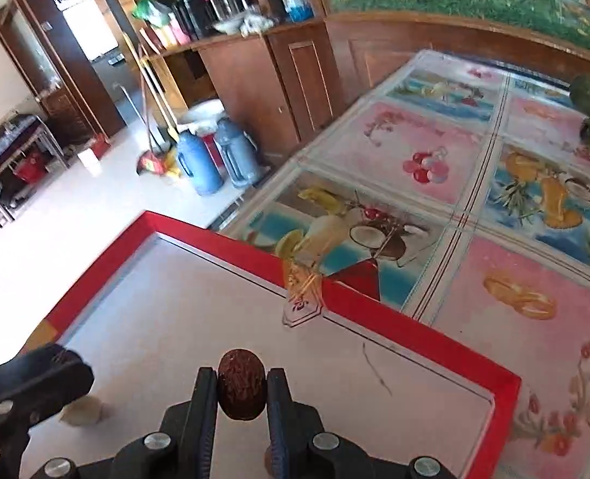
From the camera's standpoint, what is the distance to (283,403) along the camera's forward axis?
0.09m

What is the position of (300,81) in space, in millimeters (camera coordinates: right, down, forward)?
(44, -661, 1282)

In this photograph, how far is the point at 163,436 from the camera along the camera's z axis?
0.222 feet

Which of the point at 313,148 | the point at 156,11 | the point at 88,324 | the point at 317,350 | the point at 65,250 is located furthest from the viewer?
the point at 65,250

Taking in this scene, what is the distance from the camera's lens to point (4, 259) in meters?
1.93

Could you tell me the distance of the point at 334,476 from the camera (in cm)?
6.1

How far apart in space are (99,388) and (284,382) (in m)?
0.13

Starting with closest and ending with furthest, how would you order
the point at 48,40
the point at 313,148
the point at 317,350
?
1. the point at 317,350
2. the point at 313,148
3. the point at 48,40

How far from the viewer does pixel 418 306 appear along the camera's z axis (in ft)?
0.57

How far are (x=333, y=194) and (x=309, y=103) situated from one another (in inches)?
48.82

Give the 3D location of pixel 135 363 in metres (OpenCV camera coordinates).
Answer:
(-0.092, 0.071, 0.168)

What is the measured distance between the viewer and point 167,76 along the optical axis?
1.66 meters

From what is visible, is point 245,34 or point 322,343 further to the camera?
point 245,34

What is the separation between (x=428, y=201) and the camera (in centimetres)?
23.1

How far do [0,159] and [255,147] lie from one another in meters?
2.66

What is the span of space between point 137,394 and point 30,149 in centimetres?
400.7

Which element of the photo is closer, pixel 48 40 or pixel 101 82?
pixel 48 40

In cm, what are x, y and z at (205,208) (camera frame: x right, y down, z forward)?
(-43.6, -15.7, 160.6)

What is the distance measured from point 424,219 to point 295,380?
0.14 meters

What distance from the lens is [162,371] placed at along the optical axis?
6.37 inches

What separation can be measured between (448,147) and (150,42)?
5.826 feet

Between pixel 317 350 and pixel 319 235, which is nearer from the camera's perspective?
pixel 317 350

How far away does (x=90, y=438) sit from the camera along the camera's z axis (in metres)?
0.14
